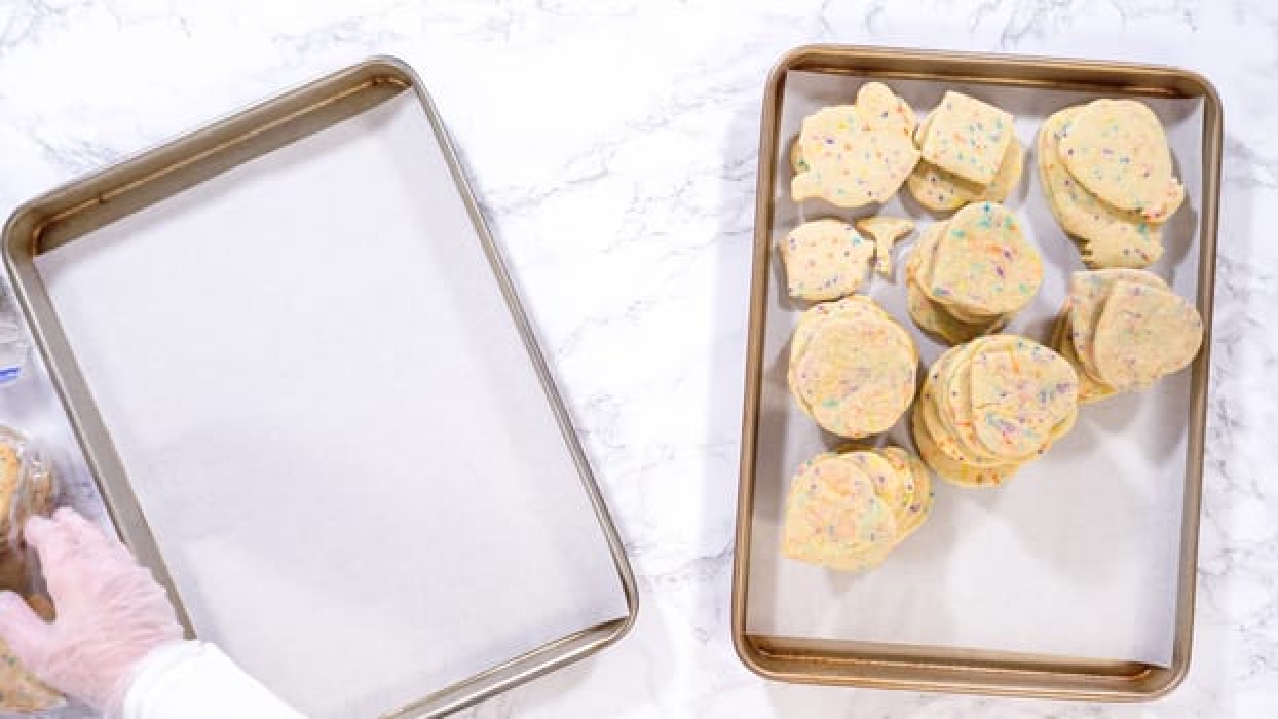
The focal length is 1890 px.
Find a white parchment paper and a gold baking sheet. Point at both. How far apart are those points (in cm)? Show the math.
White parchment paper: at (1030, 524), depth ≈ 136.6 cm
Gold baking sheet: at (781, 442), depth ≈ 136.2 cm
Offset in the image plane ≈ 18.9 cm
Depth offset = 136.6 - 136.2 = 0.4 cm
Total distance = √(offset in the image plane² + depth offset²) = √(18.9² + 0.4²) = 18.9 cm
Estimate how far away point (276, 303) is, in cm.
138.9
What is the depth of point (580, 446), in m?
1.38
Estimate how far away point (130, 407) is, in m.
1.38
